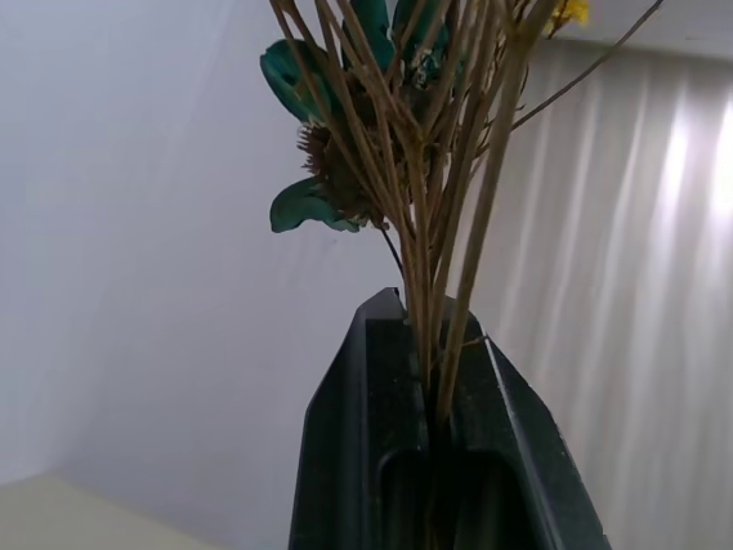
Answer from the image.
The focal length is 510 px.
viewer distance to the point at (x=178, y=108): 88.1 centimetres
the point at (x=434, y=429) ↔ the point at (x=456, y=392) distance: 0.5 centimetres
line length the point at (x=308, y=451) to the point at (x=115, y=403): 94.8 centimetres
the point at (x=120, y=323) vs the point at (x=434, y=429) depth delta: 78.3 centimetres
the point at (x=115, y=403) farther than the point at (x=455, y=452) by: 81.9 centimetres
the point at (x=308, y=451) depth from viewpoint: 6.1 centimetres
